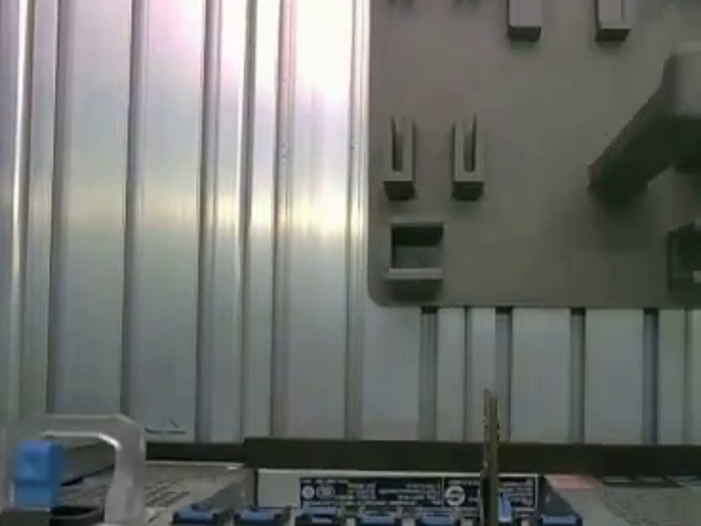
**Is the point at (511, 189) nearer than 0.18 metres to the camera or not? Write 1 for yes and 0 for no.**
0

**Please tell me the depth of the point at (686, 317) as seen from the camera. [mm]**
roughly 386 millimetres

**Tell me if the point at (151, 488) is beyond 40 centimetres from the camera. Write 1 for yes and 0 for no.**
0

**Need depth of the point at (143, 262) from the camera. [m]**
roughly 0.420 metres

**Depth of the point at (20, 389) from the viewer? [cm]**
roughly 41.7 centimetres

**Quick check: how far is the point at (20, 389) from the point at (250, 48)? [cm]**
roughly 21.9 centimetres

